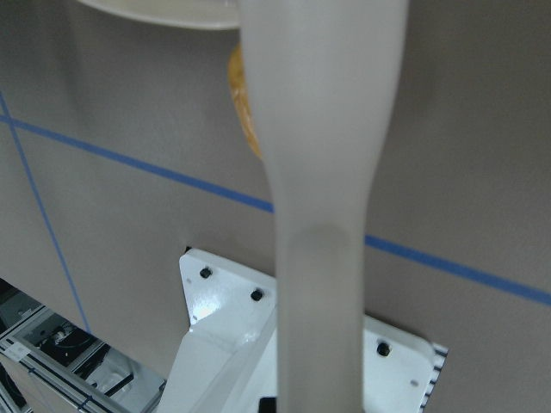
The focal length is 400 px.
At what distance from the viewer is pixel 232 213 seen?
35.8cm

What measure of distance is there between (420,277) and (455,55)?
0.509 feet

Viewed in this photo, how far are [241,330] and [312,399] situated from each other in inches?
12.75

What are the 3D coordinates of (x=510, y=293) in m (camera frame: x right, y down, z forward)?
(0.153, 0.058, 0.261)

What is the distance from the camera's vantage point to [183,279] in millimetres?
428

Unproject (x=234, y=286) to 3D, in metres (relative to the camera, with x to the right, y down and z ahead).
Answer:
(-0.041, 0.080, 0.388)

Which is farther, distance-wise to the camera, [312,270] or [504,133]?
[504,133]

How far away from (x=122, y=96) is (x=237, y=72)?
16.9cm

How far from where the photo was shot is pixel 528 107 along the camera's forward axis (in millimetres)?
204

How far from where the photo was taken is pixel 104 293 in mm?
585

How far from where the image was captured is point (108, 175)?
0.430m

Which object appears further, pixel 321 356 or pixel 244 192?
pixel 244 192

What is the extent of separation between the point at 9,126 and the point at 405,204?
478mm

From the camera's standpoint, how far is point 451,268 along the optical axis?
27.3 cm

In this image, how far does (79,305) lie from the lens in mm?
660

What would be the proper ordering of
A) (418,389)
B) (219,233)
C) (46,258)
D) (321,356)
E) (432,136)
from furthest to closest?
1. (46,258)
2. (219,233)
3. (418,389)
4. (432,136)
5. (321,356)

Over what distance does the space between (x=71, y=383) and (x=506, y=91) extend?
4.747 feet

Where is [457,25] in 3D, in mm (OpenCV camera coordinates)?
(92, -91, 201)

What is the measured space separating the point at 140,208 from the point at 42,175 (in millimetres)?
172

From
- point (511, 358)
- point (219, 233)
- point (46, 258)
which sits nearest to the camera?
point (511, 358)

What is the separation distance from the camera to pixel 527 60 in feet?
0.637

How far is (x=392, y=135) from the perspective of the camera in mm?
248

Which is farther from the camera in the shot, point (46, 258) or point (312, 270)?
point (46, 258)
